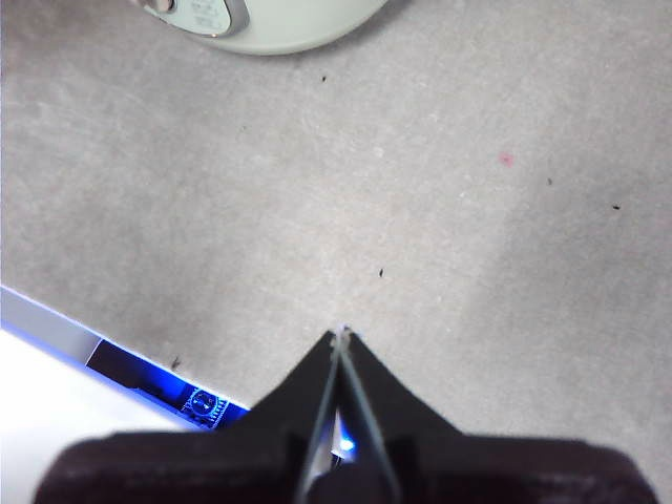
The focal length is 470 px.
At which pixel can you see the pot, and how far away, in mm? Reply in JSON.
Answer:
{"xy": [263, 26], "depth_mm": 331}

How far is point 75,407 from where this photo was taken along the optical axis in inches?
13.40

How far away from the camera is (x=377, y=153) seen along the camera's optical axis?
374 millimetres

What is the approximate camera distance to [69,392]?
1.124 feet

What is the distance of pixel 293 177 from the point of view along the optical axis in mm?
372

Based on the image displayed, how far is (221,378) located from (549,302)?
246 millimetres

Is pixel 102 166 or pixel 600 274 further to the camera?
pixel 102 166

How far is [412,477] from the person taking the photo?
0.192 ft

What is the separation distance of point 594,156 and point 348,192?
19.3cm

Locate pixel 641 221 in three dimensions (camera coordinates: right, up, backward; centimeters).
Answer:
(22.4, 2.2, -35.9)

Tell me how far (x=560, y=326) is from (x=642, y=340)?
2.30 inches

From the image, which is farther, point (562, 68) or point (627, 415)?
point (562, 68)

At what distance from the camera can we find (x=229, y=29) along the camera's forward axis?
326mm

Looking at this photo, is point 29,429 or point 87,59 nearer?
point 29,429

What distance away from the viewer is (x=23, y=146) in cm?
37.7

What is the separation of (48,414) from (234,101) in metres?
0.272

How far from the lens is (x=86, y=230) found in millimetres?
365

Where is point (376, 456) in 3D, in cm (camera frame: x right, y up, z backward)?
(0.5, -3.4, -7.9)
